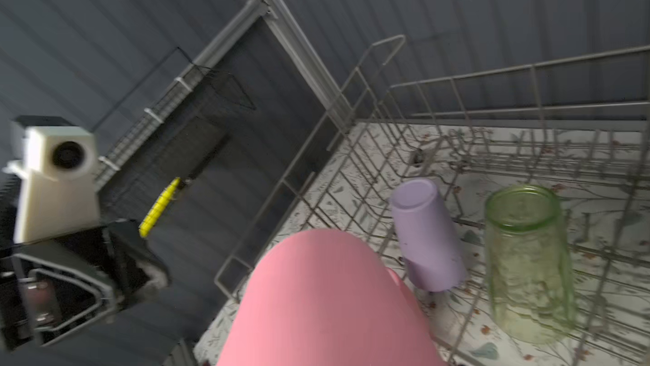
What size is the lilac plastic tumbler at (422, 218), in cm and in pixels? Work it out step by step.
Physical size ≈ 14.0 cm
Endpoints: (411, 179), (443, 290)
Size in the image = sqrt((443 - 411)^2 + (290 - 179)^2) = 116 px
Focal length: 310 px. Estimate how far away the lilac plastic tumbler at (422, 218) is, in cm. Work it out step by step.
Depth = focal length * physical size / size in the image = 310 * 14.0 / 116 = 37.4 cm
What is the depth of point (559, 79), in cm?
47.3
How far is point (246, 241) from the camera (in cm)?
83.3
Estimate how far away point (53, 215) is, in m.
0.213
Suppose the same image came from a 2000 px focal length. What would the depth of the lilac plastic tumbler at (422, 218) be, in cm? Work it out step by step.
Depth = focal length * physical size / size in the image = 2000 * 14.0 / 116 = 241.4 cm
